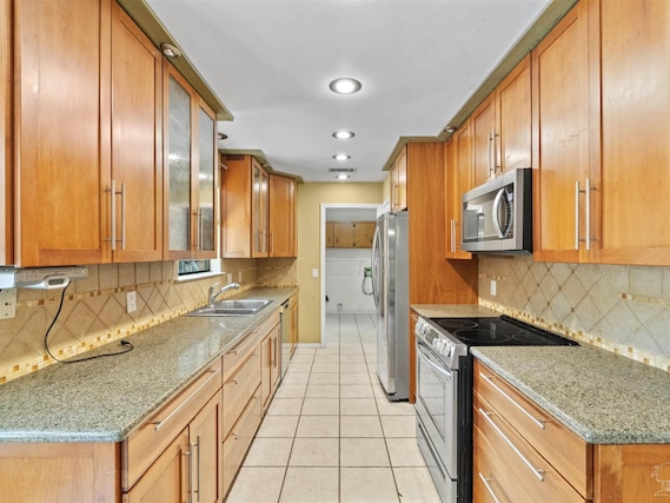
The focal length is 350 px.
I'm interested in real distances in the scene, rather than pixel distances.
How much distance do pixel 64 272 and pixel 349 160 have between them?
3.05 meters

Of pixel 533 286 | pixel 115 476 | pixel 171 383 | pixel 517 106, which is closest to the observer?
pixel 115 476

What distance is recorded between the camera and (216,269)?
11.6 feet

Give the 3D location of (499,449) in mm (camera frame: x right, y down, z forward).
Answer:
(675, 809, 1421)

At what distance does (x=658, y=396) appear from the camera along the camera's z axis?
3.64ft

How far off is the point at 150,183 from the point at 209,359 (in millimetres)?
864

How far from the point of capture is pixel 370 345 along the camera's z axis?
16.6 ft

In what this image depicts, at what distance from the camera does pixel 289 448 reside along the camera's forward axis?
2415mm

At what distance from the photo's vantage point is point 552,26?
5.09ft

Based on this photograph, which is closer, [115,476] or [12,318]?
[115,476]

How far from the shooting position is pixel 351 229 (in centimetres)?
767

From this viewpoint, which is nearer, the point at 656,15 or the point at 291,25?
the point at 656,15

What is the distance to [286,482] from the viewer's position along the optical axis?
6.79ft

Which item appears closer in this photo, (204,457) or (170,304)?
(204,457)

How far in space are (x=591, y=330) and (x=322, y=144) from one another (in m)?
2.50

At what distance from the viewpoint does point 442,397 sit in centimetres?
189

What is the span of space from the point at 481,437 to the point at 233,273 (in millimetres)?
2959

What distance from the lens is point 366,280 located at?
778cm

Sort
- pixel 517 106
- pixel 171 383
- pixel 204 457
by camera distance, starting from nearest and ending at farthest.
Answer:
pixel 171 383 → pixel 204 457 → pixel 517 106

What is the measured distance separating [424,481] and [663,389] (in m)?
1.40

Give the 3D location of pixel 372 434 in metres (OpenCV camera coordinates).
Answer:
(0.28, 1.36, 2.59)

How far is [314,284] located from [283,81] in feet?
10.6

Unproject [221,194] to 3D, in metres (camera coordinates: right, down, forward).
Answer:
(-1.16, -0.58, 3.61)
